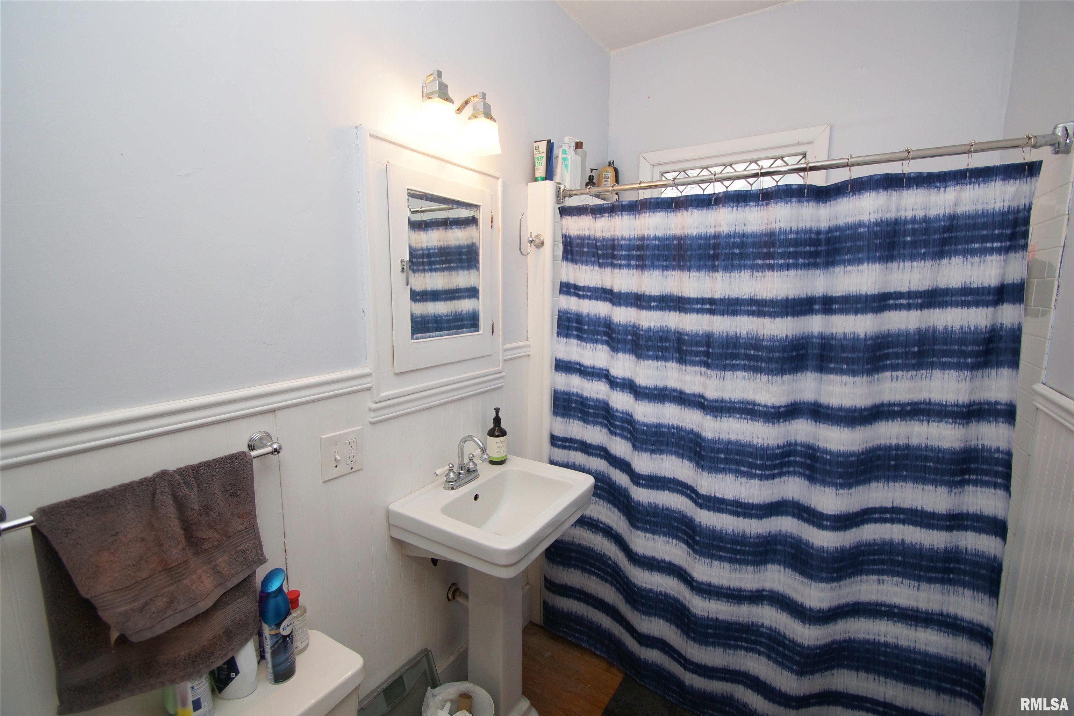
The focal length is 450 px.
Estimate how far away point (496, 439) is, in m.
1.581
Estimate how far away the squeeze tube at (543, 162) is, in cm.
174.0
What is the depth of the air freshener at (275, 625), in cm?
92.4
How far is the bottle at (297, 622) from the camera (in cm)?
100.9
